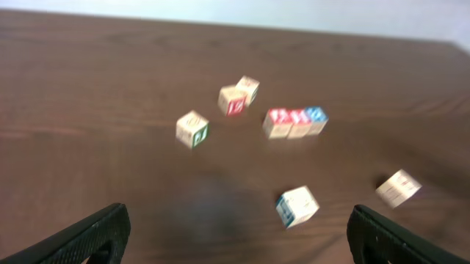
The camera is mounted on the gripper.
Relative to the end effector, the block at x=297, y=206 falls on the right.
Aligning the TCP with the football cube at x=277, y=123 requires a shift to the right.
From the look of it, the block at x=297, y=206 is 25.4 cm from the camera.
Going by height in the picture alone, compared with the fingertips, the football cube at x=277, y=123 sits higher.
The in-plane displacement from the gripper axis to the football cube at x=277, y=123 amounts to 5.9 cm to the right and 6.6 cm down.
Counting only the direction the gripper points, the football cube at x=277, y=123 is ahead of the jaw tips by 23.9 cm.
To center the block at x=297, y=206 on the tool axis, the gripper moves 6.6 cm to the right and 11.1 cm down.
